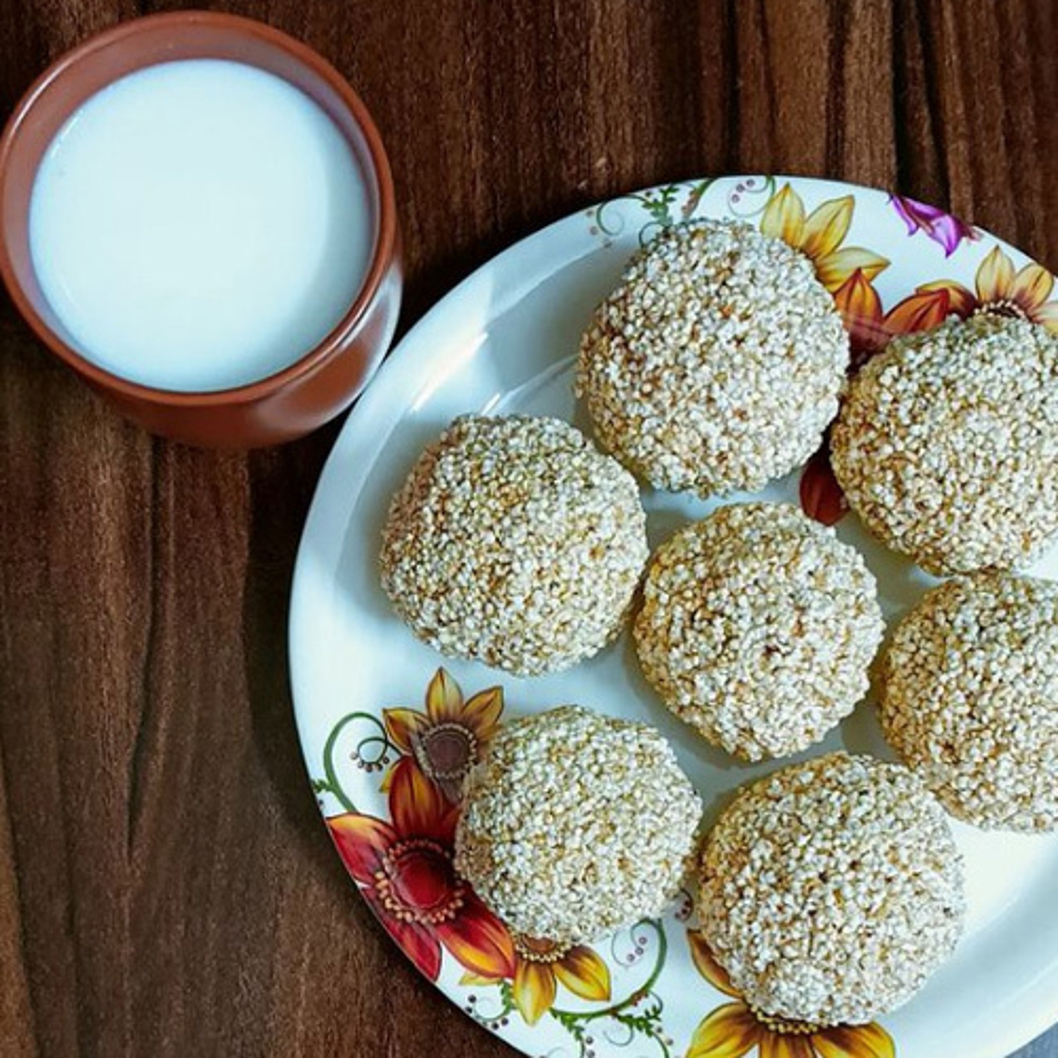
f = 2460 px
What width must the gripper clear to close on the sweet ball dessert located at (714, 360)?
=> roughly 2.1 inches
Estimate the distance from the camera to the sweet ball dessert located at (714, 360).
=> roughly 18.6 inches
